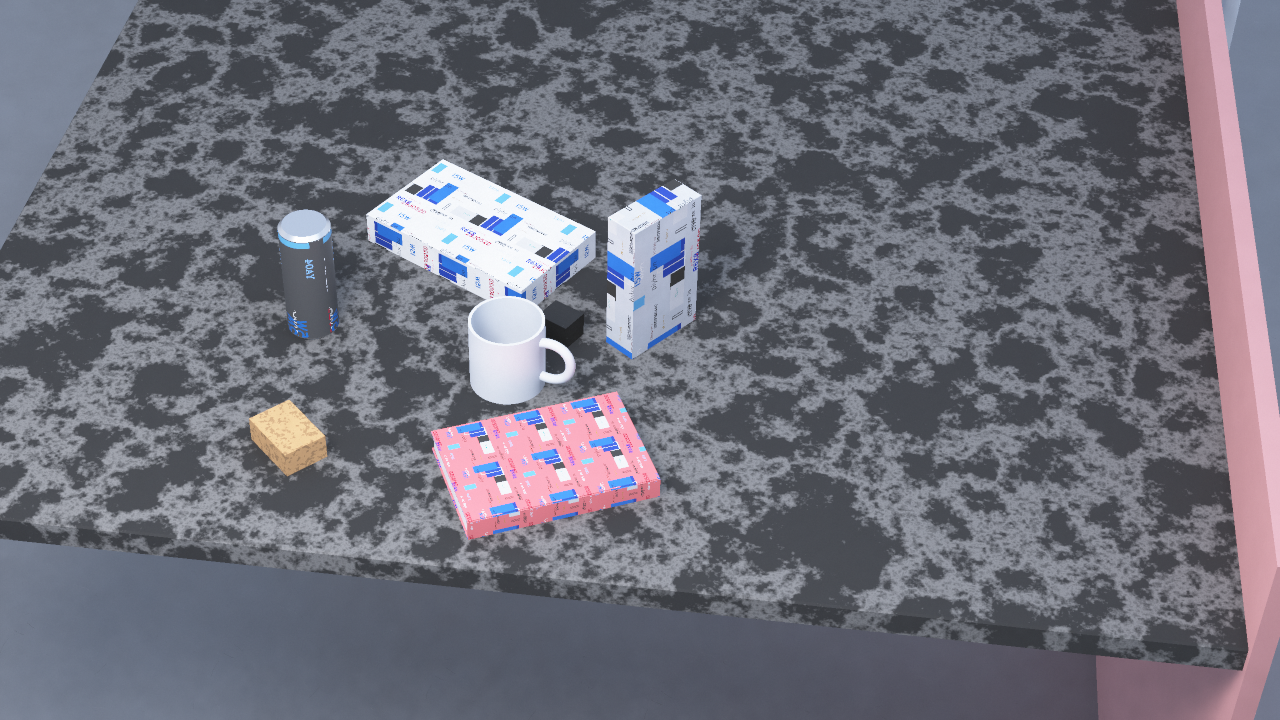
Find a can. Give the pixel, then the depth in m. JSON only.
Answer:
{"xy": [308, 274], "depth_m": 2.234}

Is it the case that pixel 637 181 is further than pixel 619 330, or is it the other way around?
pixel 637 181

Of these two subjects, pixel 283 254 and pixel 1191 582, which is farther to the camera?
pixel 283 254

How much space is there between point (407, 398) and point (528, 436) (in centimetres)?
14.9

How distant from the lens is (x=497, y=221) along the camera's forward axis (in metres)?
2.391

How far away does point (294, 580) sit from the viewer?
3.055m

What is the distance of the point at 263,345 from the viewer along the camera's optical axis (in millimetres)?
2286

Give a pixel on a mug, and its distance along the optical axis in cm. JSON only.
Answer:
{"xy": [511, 351], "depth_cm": 218.1}

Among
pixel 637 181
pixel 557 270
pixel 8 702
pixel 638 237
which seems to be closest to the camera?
pixel 638 237

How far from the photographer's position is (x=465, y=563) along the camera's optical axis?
6.758 ft

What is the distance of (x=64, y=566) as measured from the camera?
10.059 feet

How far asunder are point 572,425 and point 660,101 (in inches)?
23.67

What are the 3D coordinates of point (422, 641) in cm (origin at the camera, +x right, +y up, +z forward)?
(-29.2, -37.8, 297.7)

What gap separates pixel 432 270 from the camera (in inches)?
93.66

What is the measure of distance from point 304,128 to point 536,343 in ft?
1.779

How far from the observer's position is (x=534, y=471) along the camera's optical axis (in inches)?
83.49

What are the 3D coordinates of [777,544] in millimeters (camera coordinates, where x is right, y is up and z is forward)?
(129, -173, 2087)

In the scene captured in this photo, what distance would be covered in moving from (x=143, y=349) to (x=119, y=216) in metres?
0.232

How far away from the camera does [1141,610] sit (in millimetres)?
2034
